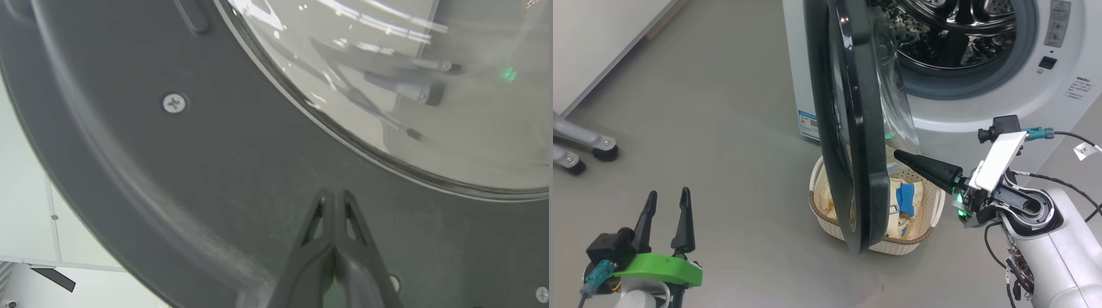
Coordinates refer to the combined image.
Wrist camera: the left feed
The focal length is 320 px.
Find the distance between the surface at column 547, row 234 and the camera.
That's 114 millimeters.
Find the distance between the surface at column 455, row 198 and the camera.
That's 114 millimeters.
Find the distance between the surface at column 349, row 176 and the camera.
That's 112 millimeters.
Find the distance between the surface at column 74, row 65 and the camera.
That's 107 millimeters.
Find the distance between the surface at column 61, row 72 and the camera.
That's 106 millimeters.
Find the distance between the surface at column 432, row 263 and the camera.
That's 104 millimeters.
